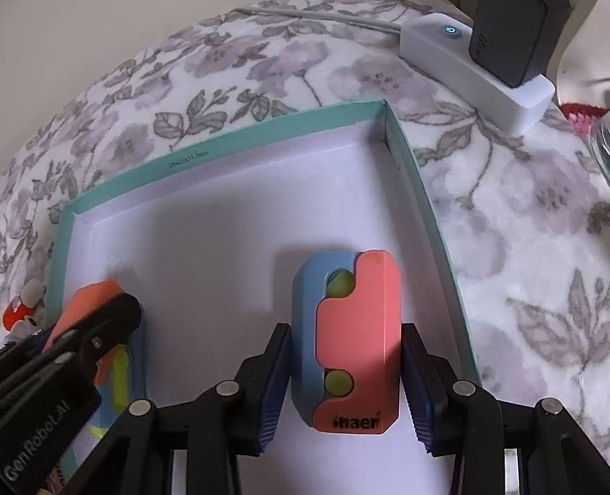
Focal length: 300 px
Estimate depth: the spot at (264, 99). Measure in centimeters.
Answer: Depth: 20.0 cm.
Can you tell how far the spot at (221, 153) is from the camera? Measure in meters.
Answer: It's roughly 0.162 m from the lens.
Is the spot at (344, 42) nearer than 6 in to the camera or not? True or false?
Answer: false
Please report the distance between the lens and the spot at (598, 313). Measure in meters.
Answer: The spot at (598, 313) sits about 0.100 m away.
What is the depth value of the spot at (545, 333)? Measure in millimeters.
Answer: Estimated at 107 mm.
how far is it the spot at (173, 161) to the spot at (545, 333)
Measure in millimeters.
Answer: About 219 mm, straight-line.
